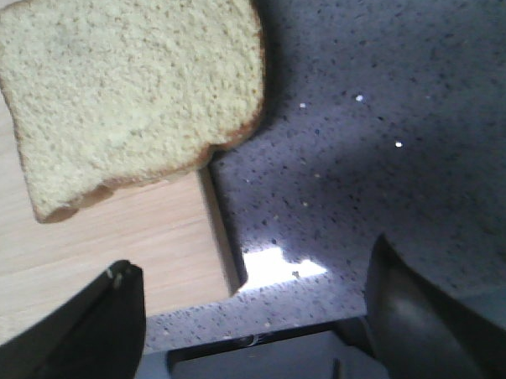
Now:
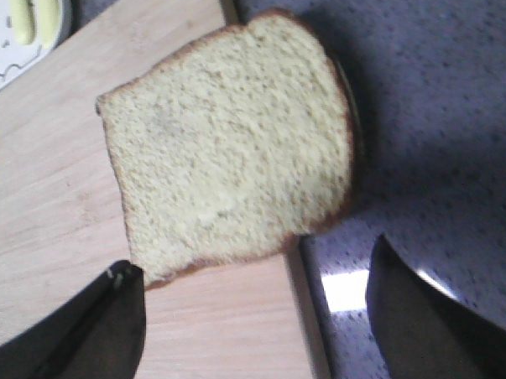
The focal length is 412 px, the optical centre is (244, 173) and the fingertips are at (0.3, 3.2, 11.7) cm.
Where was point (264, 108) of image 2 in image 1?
[181, 26]
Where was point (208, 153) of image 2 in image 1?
[120, 72]
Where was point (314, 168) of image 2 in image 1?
[229, 83]
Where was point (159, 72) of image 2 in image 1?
out of view
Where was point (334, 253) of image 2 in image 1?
[241, 172]
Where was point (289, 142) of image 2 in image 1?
[206, 58]
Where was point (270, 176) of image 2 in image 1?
[187, 91]
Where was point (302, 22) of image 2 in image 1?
out of view
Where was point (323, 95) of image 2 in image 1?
[239, 15]
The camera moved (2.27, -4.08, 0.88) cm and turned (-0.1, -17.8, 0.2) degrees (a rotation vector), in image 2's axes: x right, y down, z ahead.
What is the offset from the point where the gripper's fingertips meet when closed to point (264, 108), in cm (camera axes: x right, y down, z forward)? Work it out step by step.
Same point in image 1: (181, 26)
Lens distortion: small
With the camera's turn undone = (181, 26) rotated by (0.1, 17.8, -0.2) degrees = (310, 25)
Parallax in y = 25 - 108 = -83 px
Pixels from centre = 25 - 173 = -148 px
Depth = (focal length · move down - pixels from centre · move ahead) / parallax = (412 · (-4.08) - (-148) · 0.88) / (-83) = (-1680.96 - (-130.24)) / (-83) = -1550.72 / (-83) = 18.7 cm
Right of the camera = (x - centre x) · depth / focal length = (264 - 244) · 18.7 / 412 = 0.9 cm
Down from the camera = (y - centre y) · depth / focal length = (108 - 173) · 18.7 / 412 = -3.0 cm
Offset = (right, down, depth) - fingertips = (0.9, -3.0, 18.7) - (0.3, 3.2, 11.7) = (0.6, -6.2, 7.0) cm
Between the fingers? no
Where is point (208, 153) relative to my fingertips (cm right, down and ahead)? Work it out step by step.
Same point in image 1: (120, 72)
Lens distortion: small
With the camera's turn undone = (120, 72) rotated by (0.1, 17.8, -0.2) degrees = (251, 76)
Parallax in y = 76 - 153 = -77 px
Pixels from centre = 76 - 173 = -97 px
Depth = (focal length · move down - pixels from centre · move ahead) / parallax = (412 · (-4.08) - (-97) · 0.88) / (-77) = (-1680.96 - (-85.36)) / (-77) = -1595.6 / (-77) = 20.7 cm
Right of the camera = (x - centre x) · depth / focal length = (208 - 244) · 20.7 / 412 = -1.8 cm
Down from the camera = (y - centre y) · depth / focal length = (153 - 173) · 20.7 / 412 = -1.0 cm
Offset = (right, down, depth) - fingertips = (-1.8, -1.0, 20.7) - (0.3, 3.2, 11.7) = (-2.1, -4.2, 9.0) cm
Between the fingers? no
